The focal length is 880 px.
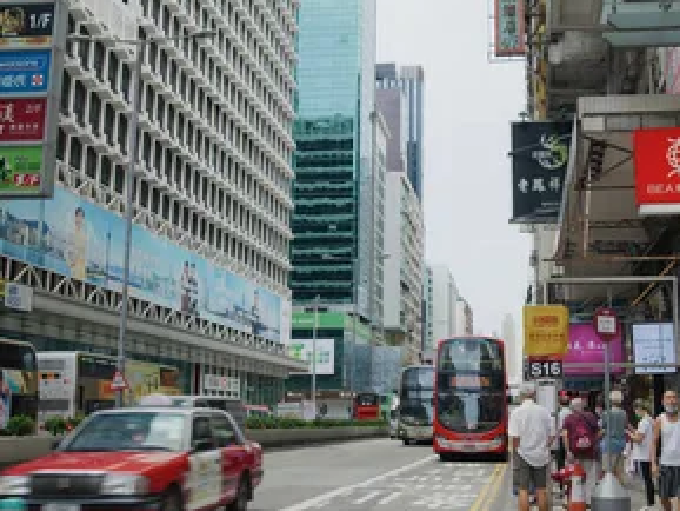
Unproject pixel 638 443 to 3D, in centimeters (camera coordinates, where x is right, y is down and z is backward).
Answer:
(454, 287, -1290)

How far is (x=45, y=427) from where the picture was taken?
25372mm

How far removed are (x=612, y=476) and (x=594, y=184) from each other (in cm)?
865

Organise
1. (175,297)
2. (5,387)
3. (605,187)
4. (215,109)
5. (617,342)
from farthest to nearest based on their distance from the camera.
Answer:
1. (215,109)
2. (175,297)
3. (617,342)
4. (5,387)
5. (605,187)

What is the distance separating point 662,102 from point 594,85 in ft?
66.5

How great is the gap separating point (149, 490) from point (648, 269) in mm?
21643

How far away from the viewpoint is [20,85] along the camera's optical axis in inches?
1313

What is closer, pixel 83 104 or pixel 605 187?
pixel 605 187

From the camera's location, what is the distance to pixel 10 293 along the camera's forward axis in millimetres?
35635

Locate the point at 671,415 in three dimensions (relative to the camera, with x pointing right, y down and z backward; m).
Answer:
(4.13, 1.99, -10.52)

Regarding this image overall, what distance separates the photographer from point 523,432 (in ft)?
34.0

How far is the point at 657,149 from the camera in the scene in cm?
1485

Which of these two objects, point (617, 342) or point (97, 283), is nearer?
point (617, 342)

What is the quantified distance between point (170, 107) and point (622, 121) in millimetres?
44661

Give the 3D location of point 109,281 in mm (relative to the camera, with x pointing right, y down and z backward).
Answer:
(-11902, 1380, -47675)

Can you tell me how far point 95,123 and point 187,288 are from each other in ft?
44.2

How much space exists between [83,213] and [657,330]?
104 feet

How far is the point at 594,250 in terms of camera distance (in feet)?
88.4

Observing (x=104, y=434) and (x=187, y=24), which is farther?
(x=187, y=24)

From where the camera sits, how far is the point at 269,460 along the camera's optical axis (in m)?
29.0

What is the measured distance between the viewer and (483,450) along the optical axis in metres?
27.6

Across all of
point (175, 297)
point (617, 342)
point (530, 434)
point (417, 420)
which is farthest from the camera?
point (175, 297)

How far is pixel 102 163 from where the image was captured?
158 ft
